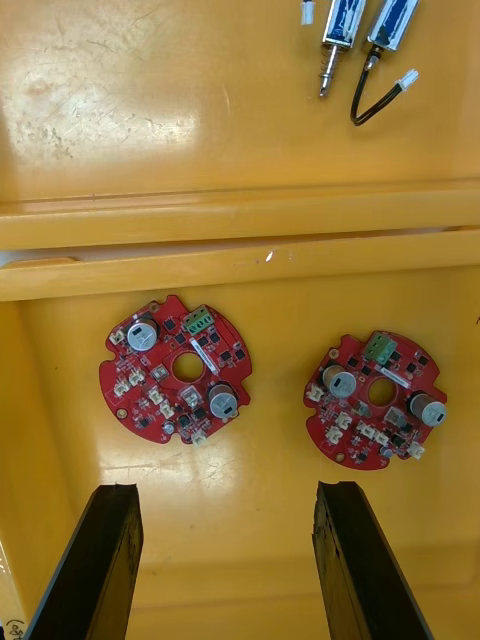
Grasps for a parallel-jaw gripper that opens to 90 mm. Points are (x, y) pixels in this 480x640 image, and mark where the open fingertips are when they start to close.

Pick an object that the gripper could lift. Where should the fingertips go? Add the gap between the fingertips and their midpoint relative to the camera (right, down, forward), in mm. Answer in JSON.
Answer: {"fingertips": [[346, 474], [443, 385]], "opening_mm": 88, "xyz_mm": [108, 80, 258]}

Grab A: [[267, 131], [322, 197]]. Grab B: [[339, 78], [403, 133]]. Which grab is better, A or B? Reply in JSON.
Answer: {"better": "B", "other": "misses"}

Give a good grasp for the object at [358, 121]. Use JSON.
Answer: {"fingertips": [[353, 87], [388, 126]]}

